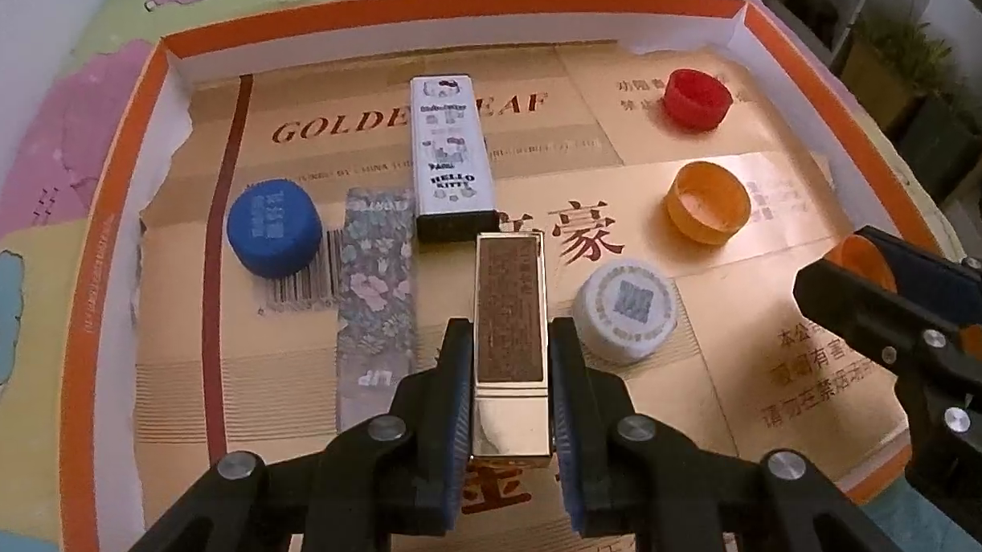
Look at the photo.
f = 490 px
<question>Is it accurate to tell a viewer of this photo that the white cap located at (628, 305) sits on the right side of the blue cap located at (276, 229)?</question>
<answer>yes</answer>
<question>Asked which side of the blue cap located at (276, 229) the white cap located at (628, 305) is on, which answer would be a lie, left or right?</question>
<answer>left</answer>
